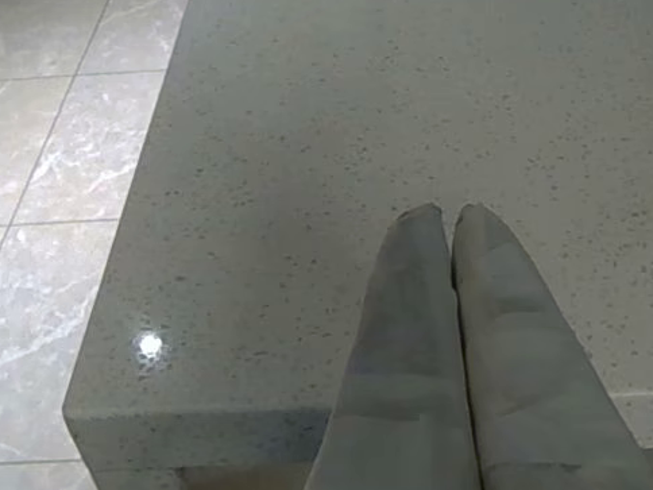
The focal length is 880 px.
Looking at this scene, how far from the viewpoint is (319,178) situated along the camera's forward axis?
18.89 inches

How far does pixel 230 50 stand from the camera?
1.967 feet

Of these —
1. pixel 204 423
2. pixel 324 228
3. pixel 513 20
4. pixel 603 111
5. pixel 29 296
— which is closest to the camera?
pixel 204 423

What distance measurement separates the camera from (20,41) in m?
2.58

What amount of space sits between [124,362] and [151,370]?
0.01 metres

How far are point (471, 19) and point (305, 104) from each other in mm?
151

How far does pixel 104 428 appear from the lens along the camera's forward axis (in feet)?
1.23

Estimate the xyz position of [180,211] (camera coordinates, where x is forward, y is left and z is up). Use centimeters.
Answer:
(46.6, 7.6, 1.8)

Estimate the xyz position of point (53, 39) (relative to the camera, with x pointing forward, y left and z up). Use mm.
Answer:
(2566, 777, 585)

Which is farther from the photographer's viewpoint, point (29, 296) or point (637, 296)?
point (29, 296)

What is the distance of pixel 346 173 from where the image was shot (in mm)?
482

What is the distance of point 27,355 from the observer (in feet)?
5.25

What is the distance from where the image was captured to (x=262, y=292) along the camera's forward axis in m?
0.41

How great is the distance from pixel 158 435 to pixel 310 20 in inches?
13.78

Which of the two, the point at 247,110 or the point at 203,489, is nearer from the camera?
the point at 203,489

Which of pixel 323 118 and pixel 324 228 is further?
pixel 323 118

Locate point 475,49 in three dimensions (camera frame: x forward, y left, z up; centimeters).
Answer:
(57.7, -9.8, 12.8)

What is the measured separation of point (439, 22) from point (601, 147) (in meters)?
0.18

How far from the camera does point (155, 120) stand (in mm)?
535

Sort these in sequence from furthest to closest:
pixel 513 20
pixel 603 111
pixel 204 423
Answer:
pixel 513 20, pixel 603 111, pixel 204 423

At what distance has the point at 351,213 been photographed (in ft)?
1.49

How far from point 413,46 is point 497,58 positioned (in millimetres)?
57
